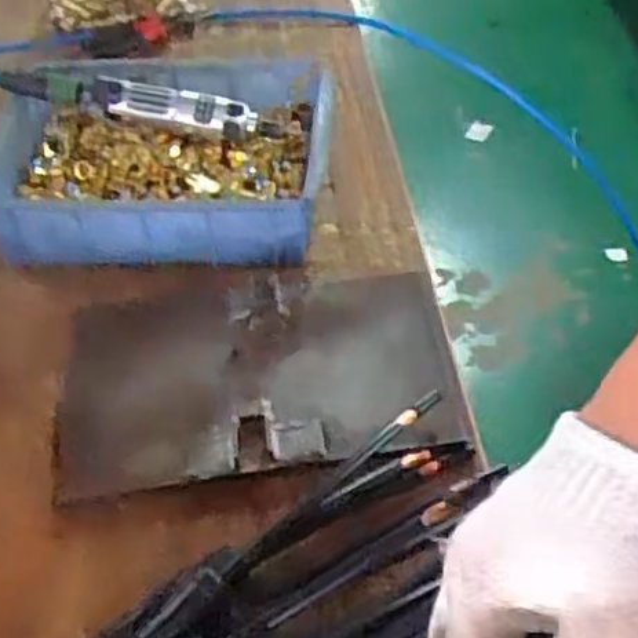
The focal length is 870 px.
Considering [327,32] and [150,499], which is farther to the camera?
[327,32]

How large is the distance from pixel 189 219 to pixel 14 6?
0.466 meters

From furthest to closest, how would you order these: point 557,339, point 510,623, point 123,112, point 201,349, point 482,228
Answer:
point 482,228 > point 557,339 > point 123,112 > point 201,349 > point 510,623

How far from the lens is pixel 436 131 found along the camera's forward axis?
2146 mm

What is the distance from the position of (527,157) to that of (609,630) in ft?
6.142

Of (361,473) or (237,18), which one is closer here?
(361,473)

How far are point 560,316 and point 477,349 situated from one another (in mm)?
178

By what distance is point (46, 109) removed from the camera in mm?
810

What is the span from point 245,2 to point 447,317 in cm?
83.0

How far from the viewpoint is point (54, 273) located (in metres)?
0.776

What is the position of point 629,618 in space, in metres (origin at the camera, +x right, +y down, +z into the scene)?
(0.115, 0.111, 0.327)

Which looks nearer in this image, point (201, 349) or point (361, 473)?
point (361, 473)

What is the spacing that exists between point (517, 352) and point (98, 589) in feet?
3.818

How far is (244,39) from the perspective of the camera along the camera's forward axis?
3.251 feet

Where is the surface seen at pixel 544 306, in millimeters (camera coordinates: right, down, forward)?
(435, -24, 1680)

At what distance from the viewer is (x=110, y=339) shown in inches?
27.84

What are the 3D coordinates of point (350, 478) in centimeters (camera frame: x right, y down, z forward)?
(2.2, 11.2, 61.4)

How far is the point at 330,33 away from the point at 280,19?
2.55 inches

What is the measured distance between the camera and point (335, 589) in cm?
54.4

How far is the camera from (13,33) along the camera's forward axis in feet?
3.317

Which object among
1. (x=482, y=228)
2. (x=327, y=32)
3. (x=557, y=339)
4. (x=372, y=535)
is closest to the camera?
(x=372, y=535)

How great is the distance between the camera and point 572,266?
1.708 metres

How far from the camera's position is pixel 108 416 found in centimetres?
66.6
